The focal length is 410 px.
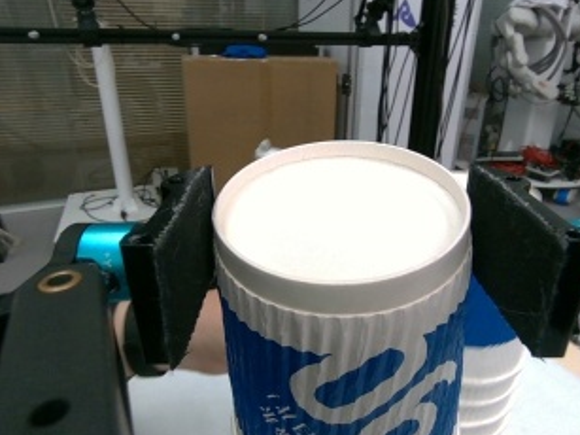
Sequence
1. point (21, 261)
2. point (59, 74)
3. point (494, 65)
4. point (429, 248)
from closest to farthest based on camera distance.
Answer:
point (429, 248), point (21, 261), point (59, 74), point (494, 65)

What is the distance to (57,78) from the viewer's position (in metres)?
2.223

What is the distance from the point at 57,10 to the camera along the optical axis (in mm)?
1925

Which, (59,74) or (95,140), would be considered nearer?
(59,74)

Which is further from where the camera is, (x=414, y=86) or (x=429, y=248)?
(x=414, y=86)

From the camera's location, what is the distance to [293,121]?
199.1cm

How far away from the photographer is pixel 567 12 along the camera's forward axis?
2353 millimetres

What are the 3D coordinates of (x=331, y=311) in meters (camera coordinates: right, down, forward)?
(0.008, 0.017, 0.075)

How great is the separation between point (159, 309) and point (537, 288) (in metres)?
0.070

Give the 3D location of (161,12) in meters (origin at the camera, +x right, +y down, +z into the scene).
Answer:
(-0.664, -1.064, 2.149)

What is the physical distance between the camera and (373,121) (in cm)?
193.0

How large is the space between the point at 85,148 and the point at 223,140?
98.2 centimetres

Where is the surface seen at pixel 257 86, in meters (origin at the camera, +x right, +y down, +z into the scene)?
(-0.144, -0.596, 1.869)

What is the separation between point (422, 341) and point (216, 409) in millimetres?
410

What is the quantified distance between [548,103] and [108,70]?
2.620 metres

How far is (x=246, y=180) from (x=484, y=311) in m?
0.142

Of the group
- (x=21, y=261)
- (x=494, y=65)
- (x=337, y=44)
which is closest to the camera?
(x=337, y=44)

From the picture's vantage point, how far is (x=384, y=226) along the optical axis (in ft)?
0.297

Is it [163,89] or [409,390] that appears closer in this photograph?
[409,390]

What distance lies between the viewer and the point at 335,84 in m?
1.961

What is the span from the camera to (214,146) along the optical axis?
1957 millimetres

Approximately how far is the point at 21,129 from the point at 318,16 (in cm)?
169.4

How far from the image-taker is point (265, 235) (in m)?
0.090
